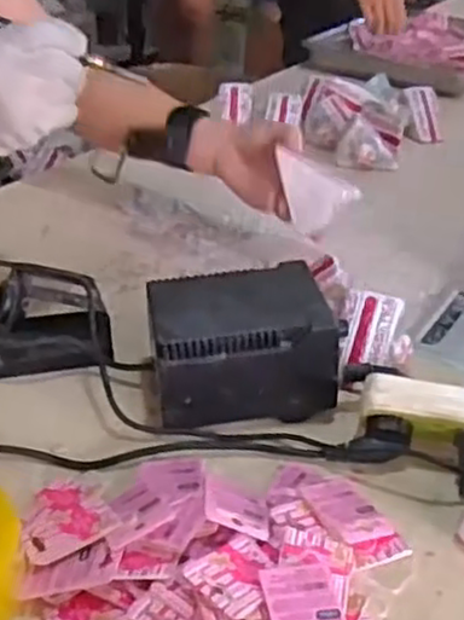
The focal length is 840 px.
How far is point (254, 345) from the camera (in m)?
0.630
